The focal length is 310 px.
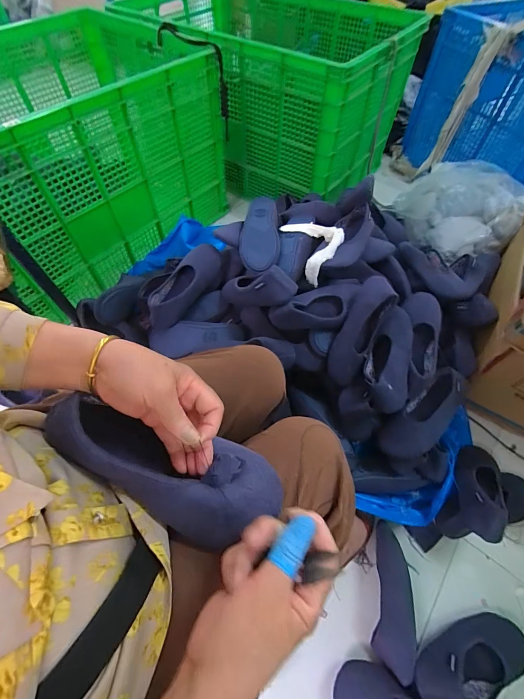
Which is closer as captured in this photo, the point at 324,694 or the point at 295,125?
the point at 324,694

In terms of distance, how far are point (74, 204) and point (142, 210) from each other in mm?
220

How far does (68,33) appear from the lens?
45.03 inches

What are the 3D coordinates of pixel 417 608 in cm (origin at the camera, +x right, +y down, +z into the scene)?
(32.2, 53.9, 66.5)

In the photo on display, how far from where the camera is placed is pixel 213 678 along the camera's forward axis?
0.195 metres

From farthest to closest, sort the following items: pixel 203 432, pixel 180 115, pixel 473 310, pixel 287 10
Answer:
1. pixel 287 10
2. pixel 180 115
3. pixel 473 310
4. pixel 203 432

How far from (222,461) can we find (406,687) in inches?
24.62

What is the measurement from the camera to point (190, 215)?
4.041 ft

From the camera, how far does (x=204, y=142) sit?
1083mm

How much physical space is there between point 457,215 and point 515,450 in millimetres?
783

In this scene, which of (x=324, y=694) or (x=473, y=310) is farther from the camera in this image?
(x=473, y=310)

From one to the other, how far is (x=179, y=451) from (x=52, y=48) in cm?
166.8

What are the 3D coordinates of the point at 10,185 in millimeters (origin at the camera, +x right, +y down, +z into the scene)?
(-584, -382, 709)

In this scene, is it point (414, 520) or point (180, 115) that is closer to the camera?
point (414, 520)

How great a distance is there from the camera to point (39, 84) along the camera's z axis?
3.674 feet

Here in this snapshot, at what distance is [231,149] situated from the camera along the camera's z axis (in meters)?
1.268

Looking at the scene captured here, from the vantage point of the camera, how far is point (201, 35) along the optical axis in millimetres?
958

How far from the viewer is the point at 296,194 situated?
123.9 centimetres

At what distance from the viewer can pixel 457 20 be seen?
3.944ft

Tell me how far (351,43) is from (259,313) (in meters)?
1.537

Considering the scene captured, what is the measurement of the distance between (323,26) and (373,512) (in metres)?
1.954

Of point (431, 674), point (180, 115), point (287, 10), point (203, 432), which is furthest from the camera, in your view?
point (287, 10)

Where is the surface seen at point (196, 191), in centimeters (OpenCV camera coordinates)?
(-25.1, -60.0, 116.8)
